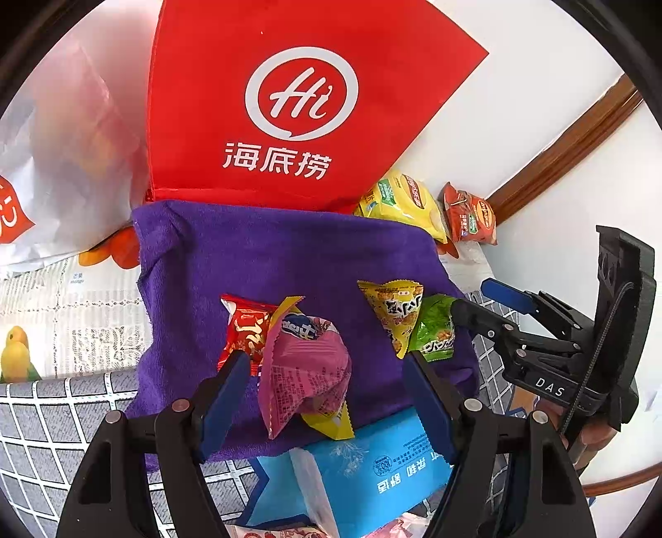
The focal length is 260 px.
**Question:** Tell me the distance from the viewpoint to the small red packet near column 244, row 331.
a: 32.6 cm b: 18.7 cm
**Answer:** b: 18.7 cm

**Question:** Need the closer of the pink packet near column 306, row 364 and the purple towel near column 269, row 257 to the camera.
a: the purple towel b: the pink packet
**Answer:** b: the pink packet

**Question:** Is point column 416, row 208 farther from the camera than the red tote bag near column 289, row 104, or is it the other way around?
a: point column 416, row 208 b: the red tote bag near column 289, row 104
**Answer:** a: point column 416, row 208

**Question:** How far is the yellow wrapper near column 331, row 422 from me, looking through this camera?
a: 7.8 cm b: 3.8 cm c: 16.1 cm d: 1.8 cm
**Answer:** c: 16.1 cm

**Question:** Quick one: depth of the blue tissue pack near column 372, row 455?
a: 9.3 cm b: 14.9 cm
**Answer:** b: 14.9 cm

